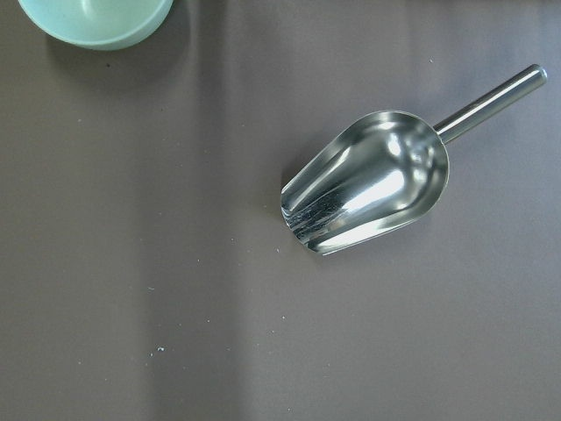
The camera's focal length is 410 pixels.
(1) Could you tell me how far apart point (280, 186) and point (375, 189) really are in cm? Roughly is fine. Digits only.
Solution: 9
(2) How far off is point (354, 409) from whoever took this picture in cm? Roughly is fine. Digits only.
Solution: 38
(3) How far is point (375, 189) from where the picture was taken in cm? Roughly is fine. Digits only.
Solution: 35
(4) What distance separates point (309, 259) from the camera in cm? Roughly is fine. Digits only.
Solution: 38
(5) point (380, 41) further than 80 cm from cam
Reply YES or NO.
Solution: NO.
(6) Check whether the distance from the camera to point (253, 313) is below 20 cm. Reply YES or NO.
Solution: NO.
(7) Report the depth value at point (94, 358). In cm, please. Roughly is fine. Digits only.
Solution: 38
